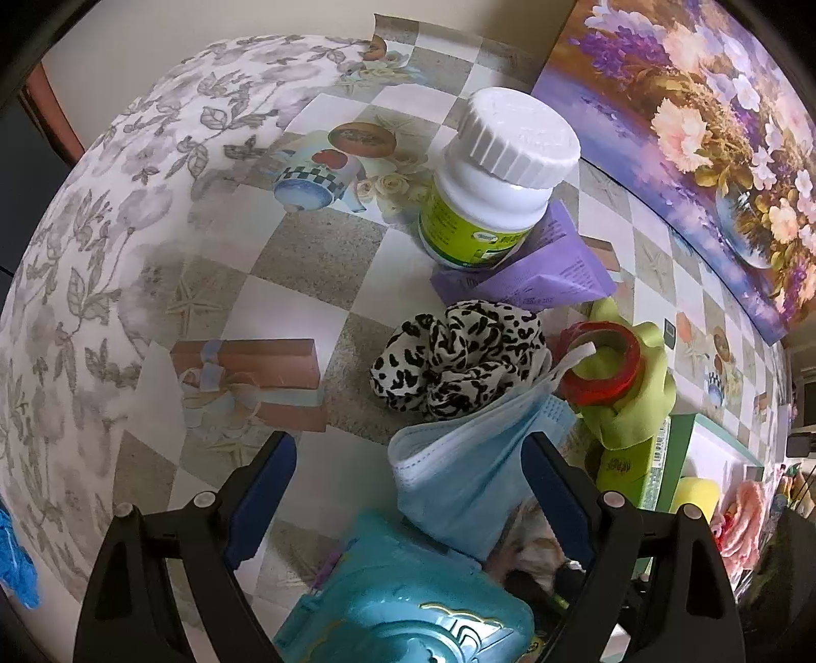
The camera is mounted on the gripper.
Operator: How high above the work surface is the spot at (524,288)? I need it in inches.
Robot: about 1.4 in
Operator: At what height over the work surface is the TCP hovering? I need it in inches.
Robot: about 1.3 in
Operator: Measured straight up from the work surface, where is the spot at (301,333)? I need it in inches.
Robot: about 0.0 in
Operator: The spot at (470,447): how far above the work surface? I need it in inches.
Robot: about 1.6 in
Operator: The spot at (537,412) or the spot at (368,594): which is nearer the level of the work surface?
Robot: the spot at (537,412)
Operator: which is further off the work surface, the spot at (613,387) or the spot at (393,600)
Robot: the spot at (393,600)
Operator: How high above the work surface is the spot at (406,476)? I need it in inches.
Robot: about 1.8 in
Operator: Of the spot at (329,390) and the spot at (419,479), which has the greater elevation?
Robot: the spot at (419,479)
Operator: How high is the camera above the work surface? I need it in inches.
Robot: about 6.6 in
